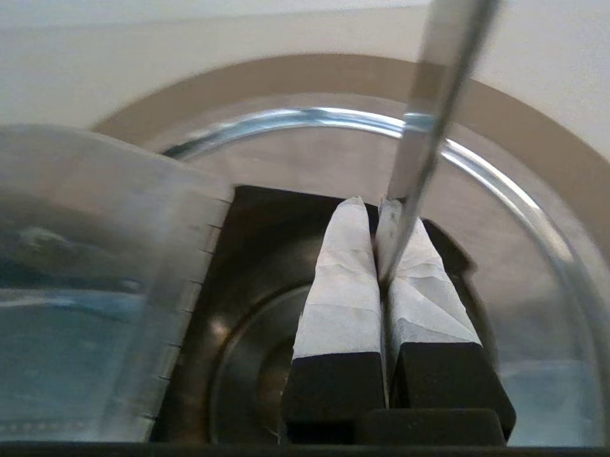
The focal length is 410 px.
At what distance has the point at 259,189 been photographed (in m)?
0.189

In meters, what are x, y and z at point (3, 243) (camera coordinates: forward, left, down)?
(0.154, 0.107, 0.005)

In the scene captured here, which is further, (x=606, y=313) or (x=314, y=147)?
(x=314, y=147)

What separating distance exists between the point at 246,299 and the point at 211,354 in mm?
25

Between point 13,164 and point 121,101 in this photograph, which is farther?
point 121,101

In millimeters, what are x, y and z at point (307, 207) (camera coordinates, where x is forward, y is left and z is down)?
(186, -2, -9)

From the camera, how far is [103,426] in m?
0.143

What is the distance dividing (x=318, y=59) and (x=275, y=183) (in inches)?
3.18

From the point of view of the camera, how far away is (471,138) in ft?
0.634

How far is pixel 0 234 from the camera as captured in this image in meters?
0.155

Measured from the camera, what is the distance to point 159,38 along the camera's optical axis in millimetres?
250

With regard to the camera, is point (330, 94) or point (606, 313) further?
point (330, 94)

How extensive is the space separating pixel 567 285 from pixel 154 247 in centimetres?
16.7

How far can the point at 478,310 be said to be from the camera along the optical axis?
0.160 meters

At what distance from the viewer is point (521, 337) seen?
0.153m

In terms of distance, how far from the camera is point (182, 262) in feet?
0.559

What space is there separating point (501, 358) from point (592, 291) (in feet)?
0.157

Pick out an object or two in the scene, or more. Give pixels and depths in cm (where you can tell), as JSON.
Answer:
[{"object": "thin rod", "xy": [431, 120]}, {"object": "well", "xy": [246, 355], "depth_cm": 16.6}]
